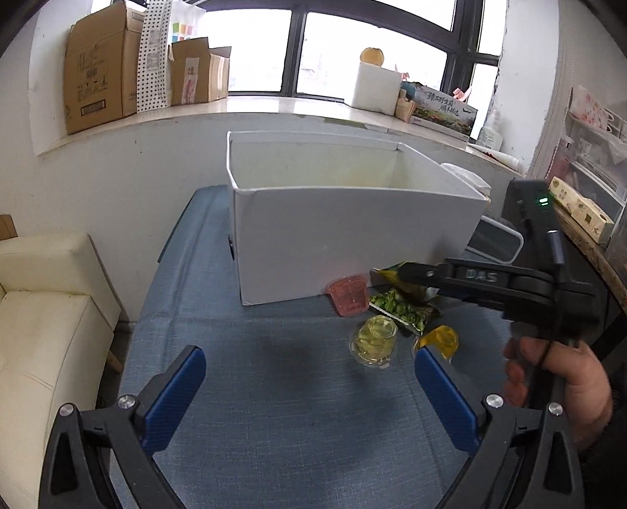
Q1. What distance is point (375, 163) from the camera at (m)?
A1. I'd say 0.404 m.

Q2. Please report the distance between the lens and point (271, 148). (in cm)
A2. It's roughly 34.0 cm from the lens.

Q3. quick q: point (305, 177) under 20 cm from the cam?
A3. no

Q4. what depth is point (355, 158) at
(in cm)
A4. It's 39.0 cm away.

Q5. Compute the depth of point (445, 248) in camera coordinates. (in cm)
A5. Its depth is about 27.9 cm.

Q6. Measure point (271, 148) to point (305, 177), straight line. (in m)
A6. Estimated: 0.074 m.

